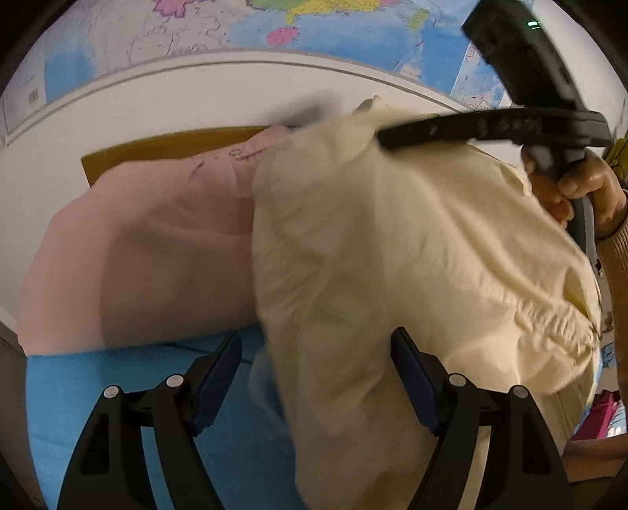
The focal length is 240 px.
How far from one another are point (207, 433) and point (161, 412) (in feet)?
0.301

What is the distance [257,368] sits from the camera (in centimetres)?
15.0

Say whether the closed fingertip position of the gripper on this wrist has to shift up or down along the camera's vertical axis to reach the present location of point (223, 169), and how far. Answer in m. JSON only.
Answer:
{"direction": "up", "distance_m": 0.129}

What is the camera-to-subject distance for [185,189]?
18.1 cm

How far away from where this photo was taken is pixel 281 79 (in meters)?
0.227

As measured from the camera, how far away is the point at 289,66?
21.4 centimetres

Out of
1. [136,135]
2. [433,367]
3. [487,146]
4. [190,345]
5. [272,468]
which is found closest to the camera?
[433,367]

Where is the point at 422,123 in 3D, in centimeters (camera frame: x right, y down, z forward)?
(6.5, -8.7, 11.7)

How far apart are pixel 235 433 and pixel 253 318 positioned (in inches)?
3.26

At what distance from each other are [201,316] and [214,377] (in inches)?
2.84

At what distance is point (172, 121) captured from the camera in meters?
0.226

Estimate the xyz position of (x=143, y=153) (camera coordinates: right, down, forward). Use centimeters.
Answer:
(-22.9, -15.1, 23.2)

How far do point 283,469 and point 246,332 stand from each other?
10.2cm

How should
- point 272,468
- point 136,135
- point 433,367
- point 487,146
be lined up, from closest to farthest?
point 433,367 → point 272,468 → point 136,135 → point 487,146

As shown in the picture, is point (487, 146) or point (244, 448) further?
point (487, 146)

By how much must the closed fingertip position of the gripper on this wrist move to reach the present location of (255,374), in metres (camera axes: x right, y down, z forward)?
(-0.040, 0.039, 0.017)

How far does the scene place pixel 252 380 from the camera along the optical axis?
0.145 meters

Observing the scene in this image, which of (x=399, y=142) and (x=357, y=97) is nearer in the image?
(x=399, y=142)

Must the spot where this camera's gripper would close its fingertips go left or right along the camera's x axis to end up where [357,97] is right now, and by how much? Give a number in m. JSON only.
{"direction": "right", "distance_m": 0.059}

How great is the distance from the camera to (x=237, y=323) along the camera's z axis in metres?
0.158

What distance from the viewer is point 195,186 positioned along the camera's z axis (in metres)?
0.185

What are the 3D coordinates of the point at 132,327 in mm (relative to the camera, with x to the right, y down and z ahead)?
(-123, 41, 122)

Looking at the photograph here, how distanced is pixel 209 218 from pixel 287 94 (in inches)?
7.95

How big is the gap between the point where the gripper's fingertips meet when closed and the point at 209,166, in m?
0.188

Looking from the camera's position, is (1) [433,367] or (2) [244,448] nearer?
(1) [433,367]

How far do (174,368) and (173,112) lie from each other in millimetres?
291

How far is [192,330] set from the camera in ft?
0.473
